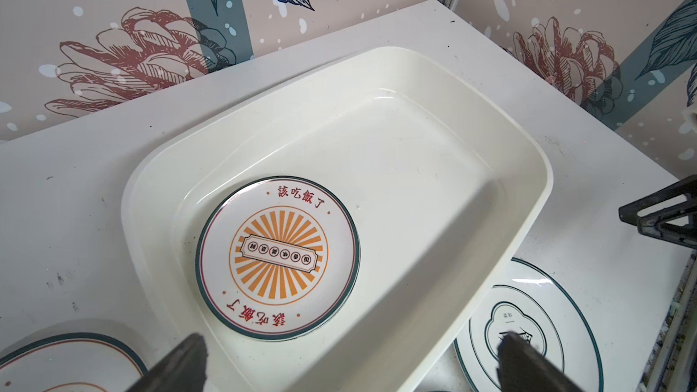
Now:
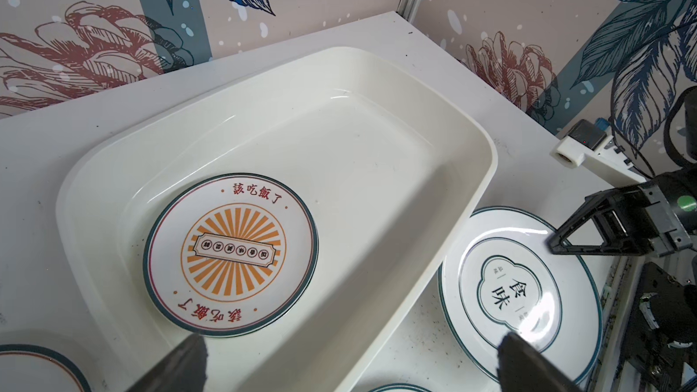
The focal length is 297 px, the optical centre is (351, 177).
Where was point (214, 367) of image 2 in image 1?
[258, 371]
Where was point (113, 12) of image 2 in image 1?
[163, 16]
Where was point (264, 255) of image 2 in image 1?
[306, 260]
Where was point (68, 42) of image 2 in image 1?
[124, 47]
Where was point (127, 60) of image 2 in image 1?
[175, 61]
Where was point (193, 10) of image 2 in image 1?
[236, 9]
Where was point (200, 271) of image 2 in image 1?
[246, 272]
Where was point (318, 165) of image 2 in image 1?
[358, 164]
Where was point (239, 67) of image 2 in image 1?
[279, 64]
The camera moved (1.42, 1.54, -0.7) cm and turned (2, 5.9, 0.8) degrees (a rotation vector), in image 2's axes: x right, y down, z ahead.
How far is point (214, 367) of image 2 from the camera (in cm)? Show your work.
In image 1: (258, 371)
Lens distortion: small, but non-square pixels can throw off triangulation
Depth by eye ≈ 29.1 cm
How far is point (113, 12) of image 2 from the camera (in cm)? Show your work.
In image 1: (163, 16)
Lens distortion: small, but non-square pixels can throw off triangulation
Depth by eye ≈ 41.4 cm
